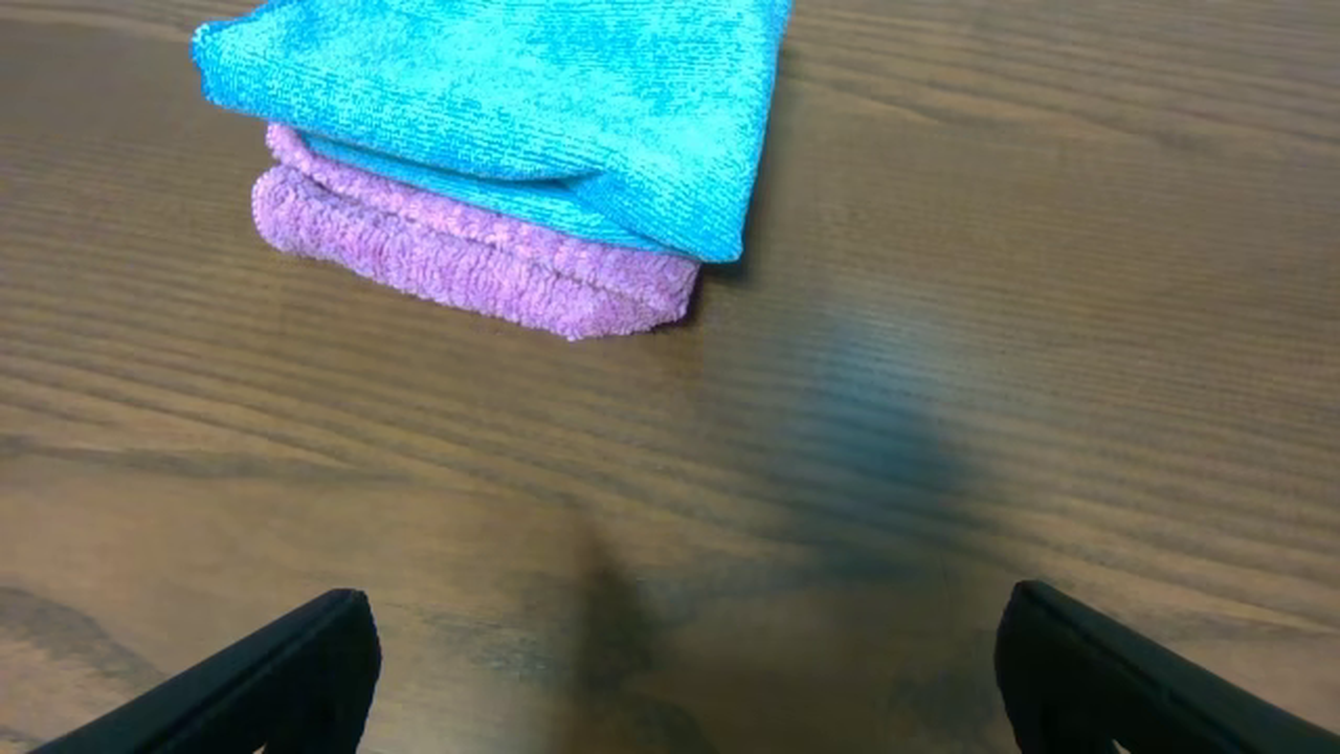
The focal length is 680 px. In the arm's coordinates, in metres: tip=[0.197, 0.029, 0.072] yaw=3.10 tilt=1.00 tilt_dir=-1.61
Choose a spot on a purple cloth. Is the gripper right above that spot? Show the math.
Purple cloth: at (457, 254)
Going straight down, the gripper lands at: (667, 691)
Gap right in the picture ≈ -0.069 m
Gap up in the picture ≈ 0.124 m
Picture right, in the arm's axes = (cos(yaw), sin(yaw)) = (cos(3.10), sin(3.10)) = (-0.999, 0.042)
Picture up, in the arm's axes = (-sin(yaw), cos(yaw)) = (-0.042, -0.999)
Move = gap right × picture right + gap up × picture up = -0.069 × (-0.999, 0.042) + 0.124 × (-0.042, -0.999) = (0.064, -0.127) m
Target = tip + move = (0.197, 0.029) + (0.064, -0.127) = (0.261, -0.098) m
Length of the move = √(0.064² + (-0.127)²) = 0.142 m
Lined up (within 0.02 m)? 0.142 ≥ 0.02, so no
